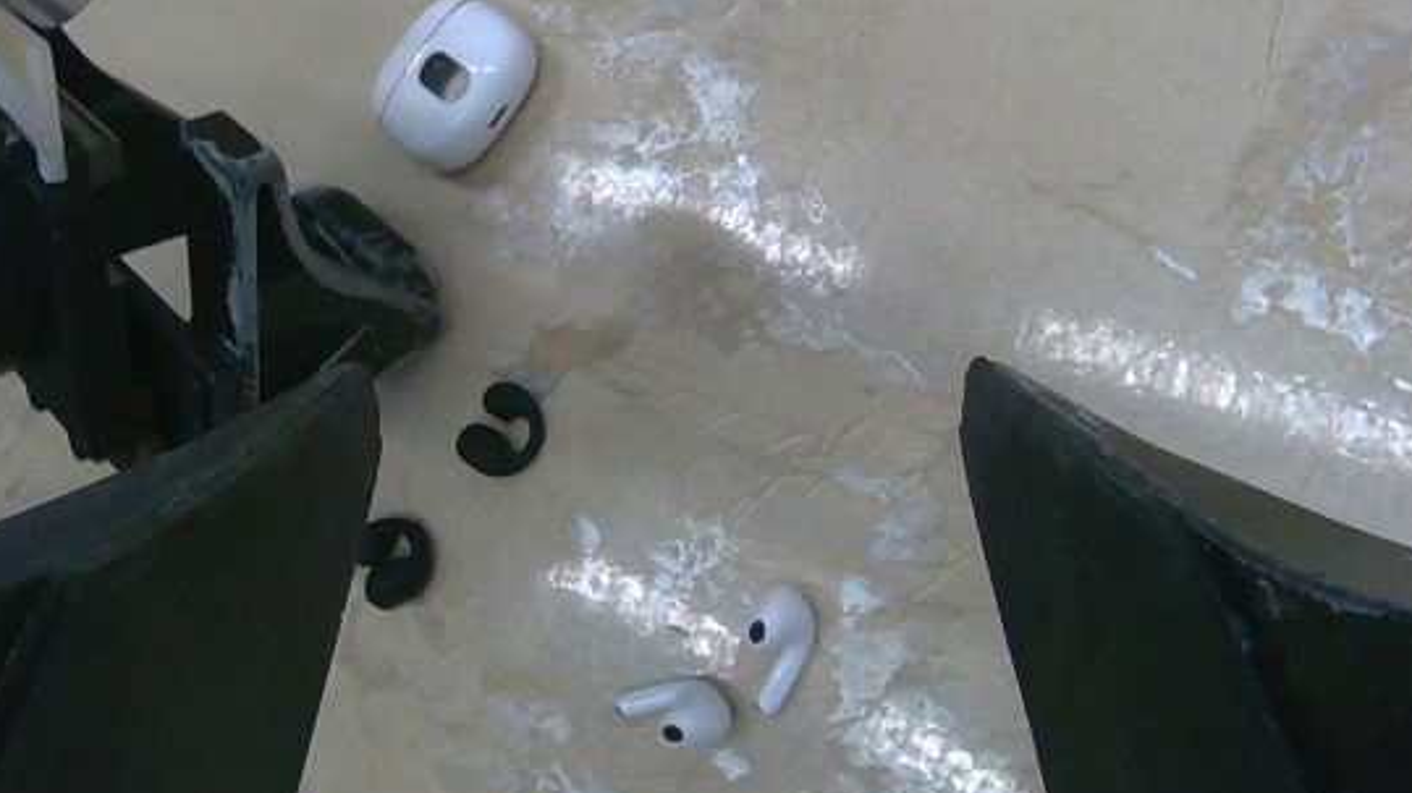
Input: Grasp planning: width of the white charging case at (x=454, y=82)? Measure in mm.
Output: I'd put it at 44 mm.
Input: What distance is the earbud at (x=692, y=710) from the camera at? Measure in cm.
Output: That's 25.4 cm.
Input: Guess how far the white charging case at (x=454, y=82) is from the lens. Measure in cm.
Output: It's roughly 31.2 cm from the lens.
